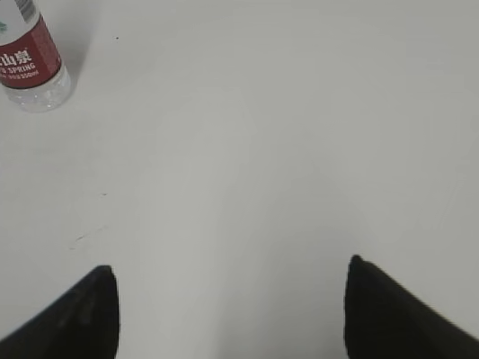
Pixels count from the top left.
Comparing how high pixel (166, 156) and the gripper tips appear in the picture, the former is higher.
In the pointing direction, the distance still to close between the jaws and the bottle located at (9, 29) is 30.7 cm.
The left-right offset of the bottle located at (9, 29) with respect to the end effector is 18.1 cm left.
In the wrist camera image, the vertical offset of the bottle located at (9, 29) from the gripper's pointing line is 4.9 cm up.
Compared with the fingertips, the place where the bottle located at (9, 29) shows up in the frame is higher.
